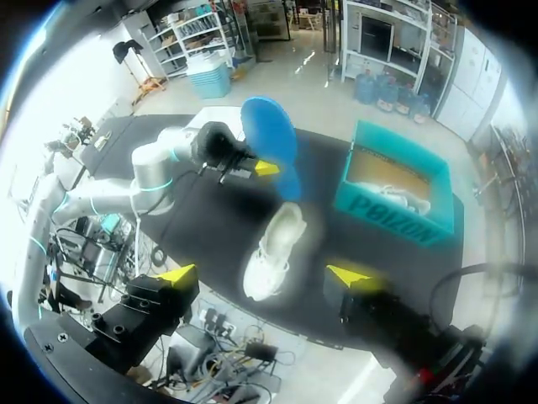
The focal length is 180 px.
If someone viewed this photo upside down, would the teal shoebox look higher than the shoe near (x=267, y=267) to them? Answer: No
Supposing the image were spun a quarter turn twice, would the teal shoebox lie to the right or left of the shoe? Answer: Left
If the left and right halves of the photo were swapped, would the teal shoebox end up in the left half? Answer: Yes
